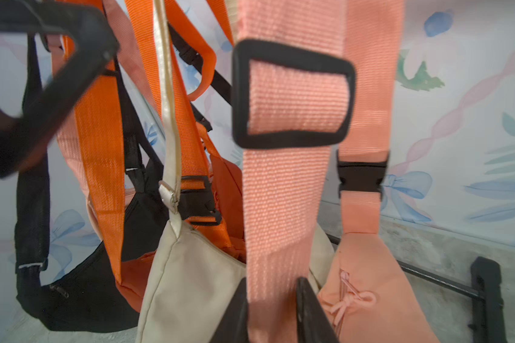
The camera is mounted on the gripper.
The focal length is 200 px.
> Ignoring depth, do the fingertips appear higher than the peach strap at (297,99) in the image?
no
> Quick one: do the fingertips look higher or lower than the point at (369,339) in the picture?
higher
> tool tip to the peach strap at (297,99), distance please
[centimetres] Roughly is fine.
8 cm
